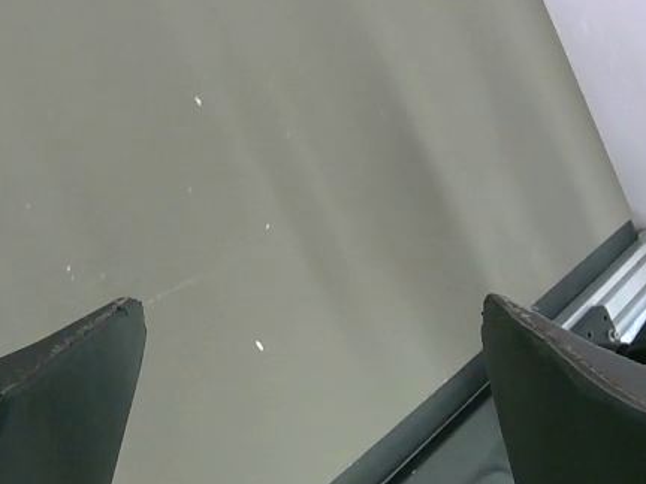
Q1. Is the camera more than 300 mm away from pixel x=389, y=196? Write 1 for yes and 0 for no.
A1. 1

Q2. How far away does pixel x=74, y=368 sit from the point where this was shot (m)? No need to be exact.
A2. From the lens, pixel x=74, y=368 is about 0.11 m away.

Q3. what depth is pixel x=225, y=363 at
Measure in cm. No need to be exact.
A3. In this image, the depth of pixel x=225, y=363 is roughly 41 cm.

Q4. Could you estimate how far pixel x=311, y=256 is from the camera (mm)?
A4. From the lens, pixel x=311, y=256 is about 467 mm away.

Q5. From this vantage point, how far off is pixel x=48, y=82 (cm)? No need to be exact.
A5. Pixel x=48, y=82 is at a depth of 37 cm.

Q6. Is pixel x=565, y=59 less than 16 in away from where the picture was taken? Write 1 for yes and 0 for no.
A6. 0

